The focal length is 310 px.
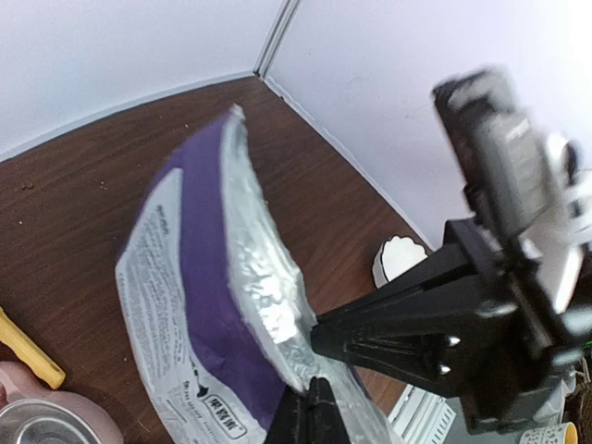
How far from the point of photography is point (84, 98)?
1.389 feet

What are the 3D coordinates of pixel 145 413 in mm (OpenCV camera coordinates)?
(-184, 211, 288)

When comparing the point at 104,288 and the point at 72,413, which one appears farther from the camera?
the point at 104,288

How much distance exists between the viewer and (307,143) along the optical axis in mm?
652

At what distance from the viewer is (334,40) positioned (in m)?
0.610

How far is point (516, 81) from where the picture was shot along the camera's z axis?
17.04 inches

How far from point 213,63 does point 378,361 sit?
0.694 m

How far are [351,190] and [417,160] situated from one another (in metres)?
0.167

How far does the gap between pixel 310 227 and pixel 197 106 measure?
33.7 centimetres

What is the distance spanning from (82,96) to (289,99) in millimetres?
488

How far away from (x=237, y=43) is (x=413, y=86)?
0.403 meters

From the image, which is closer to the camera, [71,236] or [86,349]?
[86,349]

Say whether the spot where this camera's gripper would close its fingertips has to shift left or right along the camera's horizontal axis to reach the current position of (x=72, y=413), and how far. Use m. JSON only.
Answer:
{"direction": "left", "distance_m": 0.224}

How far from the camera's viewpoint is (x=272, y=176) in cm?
56.0

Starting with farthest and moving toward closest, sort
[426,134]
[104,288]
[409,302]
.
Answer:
[426,134]
[104,288]
[409,302]

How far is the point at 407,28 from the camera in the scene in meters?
0.506

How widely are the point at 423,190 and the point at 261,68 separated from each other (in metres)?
0.512

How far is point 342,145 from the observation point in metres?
0.740

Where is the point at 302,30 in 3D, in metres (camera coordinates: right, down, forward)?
(-0.002, -0.481, 0.638)

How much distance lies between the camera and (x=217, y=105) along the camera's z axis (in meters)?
0.602

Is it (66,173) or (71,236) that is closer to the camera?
(71,236)

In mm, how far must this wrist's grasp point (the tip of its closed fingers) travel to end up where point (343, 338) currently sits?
43

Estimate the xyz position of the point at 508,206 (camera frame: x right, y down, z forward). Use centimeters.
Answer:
(6.4, -0.8, 8.3)

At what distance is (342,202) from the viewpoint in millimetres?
605

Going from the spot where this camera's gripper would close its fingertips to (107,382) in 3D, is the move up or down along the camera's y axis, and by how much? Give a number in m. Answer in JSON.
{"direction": "down", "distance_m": 0.124}

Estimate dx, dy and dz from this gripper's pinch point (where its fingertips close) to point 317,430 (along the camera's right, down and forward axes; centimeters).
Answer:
(0.2, -0.6, -3.0)

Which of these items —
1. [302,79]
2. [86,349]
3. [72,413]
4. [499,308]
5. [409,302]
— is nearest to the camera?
[499,308]
